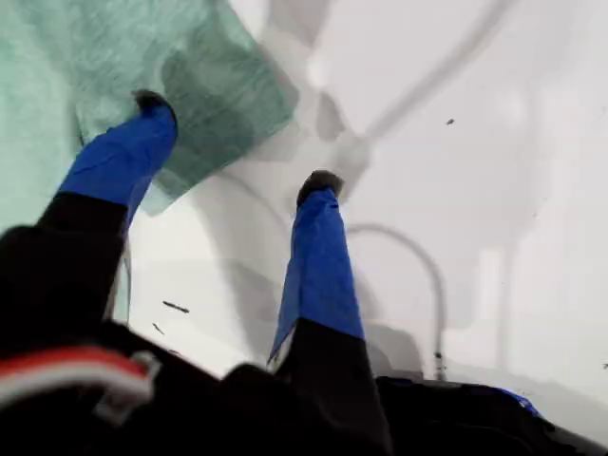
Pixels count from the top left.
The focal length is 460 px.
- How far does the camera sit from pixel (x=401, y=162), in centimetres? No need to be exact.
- about 20 cm
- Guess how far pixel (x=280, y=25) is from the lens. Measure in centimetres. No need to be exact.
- about 18 cm
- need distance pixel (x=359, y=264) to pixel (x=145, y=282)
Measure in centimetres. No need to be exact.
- about 13 cm
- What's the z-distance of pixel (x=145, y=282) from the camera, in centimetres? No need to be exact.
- about 28 cm
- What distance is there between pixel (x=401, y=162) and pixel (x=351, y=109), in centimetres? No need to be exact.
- about 3 cm
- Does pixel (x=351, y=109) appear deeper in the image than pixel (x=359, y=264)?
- no
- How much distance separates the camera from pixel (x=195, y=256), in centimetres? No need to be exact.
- about 26 cm
